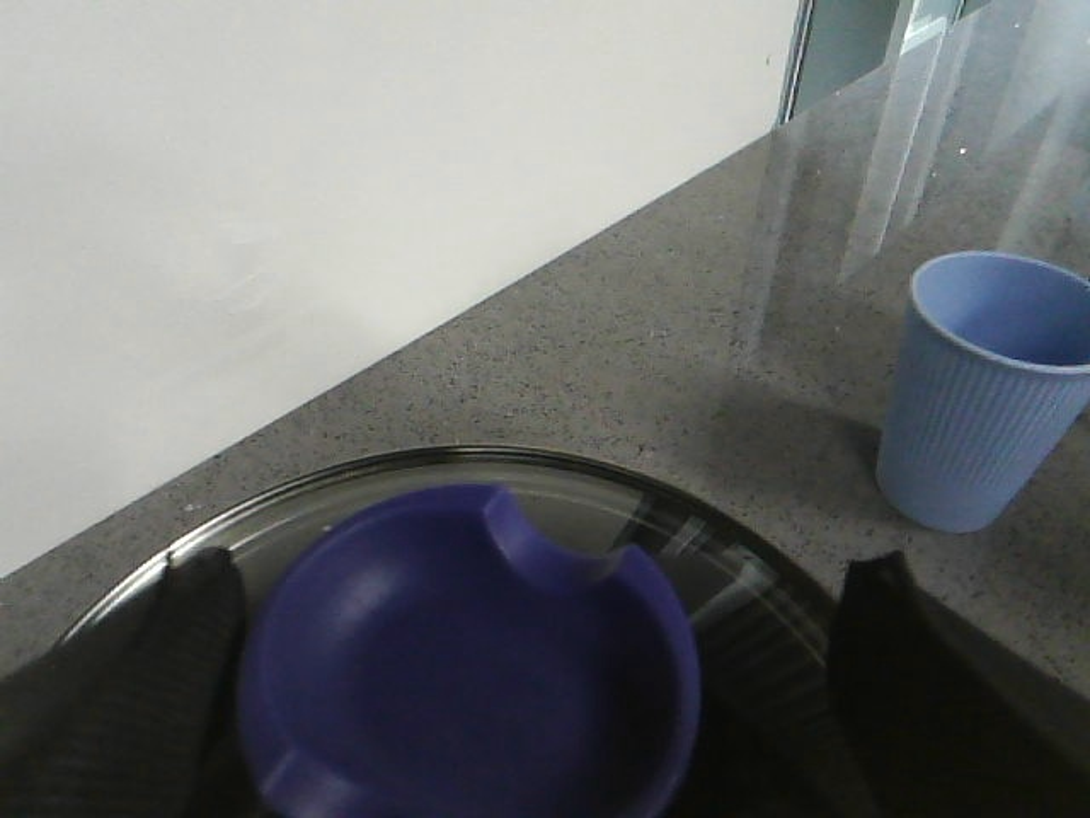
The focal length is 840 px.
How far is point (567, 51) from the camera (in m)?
0.47
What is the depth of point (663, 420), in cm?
43.3
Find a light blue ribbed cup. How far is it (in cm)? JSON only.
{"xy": [993, 365], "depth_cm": 31.8}
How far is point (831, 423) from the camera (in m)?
0.43
